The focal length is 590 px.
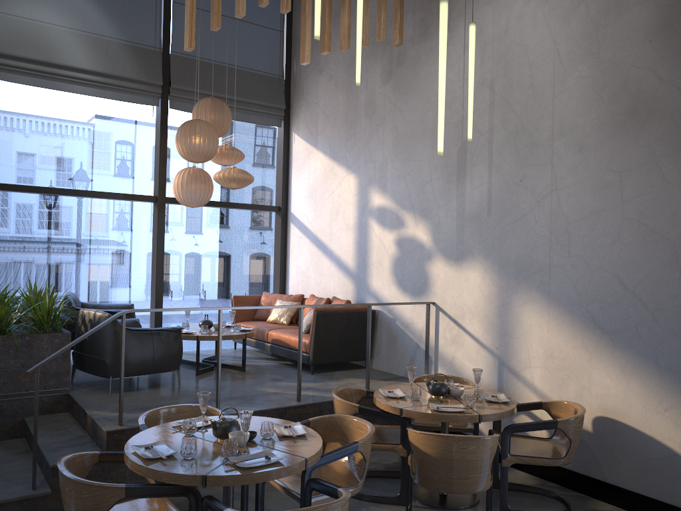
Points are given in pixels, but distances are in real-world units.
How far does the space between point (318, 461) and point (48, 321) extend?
10.8 ft

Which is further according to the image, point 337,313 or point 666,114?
point 337,313

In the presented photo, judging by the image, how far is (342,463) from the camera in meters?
3.86

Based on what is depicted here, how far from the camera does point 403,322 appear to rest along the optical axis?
21.4 ft

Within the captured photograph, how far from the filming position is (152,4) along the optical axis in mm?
7595

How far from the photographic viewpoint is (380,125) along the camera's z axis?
274 inches

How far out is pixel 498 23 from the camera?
5517 mm

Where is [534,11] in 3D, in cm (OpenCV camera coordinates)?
(171, -214, 519)

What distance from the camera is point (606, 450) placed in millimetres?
4532

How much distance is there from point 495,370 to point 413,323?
1.19 metres

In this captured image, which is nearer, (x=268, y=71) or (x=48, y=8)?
(x=48, y=8)

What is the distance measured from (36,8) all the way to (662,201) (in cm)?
685

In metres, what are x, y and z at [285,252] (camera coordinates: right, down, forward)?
(-0.81, -0.04, 8.70)

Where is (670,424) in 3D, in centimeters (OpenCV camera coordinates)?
(232, 119, 414)

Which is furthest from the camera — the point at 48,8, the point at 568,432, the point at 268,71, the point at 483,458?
the point at 268,71

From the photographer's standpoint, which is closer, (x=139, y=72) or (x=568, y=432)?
(x=568, y=432)

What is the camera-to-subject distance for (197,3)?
794 centimetres

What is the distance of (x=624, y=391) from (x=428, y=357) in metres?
2.06

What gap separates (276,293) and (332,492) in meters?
5.47

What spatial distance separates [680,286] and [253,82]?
20.3 ft

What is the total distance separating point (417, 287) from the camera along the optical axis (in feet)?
20.8

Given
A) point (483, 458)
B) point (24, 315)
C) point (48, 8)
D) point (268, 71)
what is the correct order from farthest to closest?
point (268, 71) → point (48, 8) → point (24, 315) → point (483, 458)

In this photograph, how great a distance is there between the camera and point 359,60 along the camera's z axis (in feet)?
15.7
